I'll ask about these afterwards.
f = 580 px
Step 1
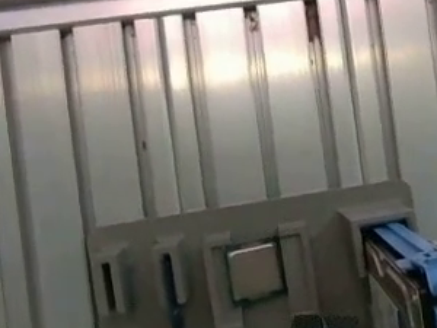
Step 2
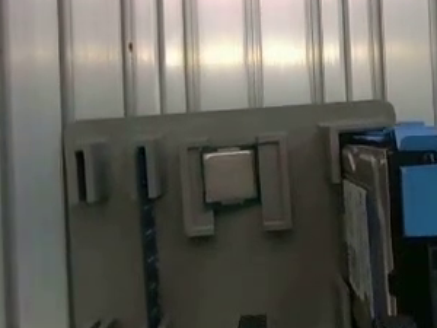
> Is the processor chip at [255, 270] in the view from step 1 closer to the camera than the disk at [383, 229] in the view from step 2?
no
